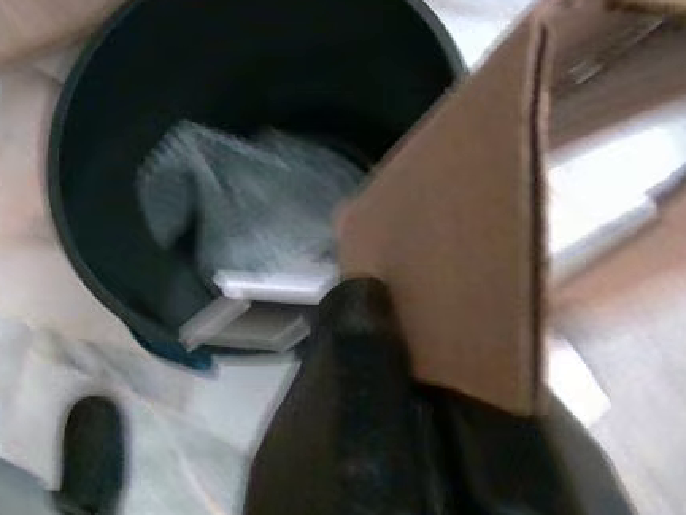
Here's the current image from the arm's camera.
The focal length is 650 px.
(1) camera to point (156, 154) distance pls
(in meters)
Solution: 0.562 meters from the camera.
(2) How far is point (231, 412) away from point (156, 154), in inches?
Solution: ~10.9 inches
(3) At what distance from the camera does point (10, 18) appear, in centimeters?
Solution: Roughly 61.6 centimeters.
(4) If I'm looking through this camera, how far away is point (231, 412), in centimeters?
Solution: Estimated at 66.9 centimeters.
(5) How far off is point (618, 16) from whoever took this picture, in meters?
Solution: About 0.074 meters.
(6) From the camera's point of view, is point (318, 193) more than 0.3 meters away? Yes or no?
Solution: yes
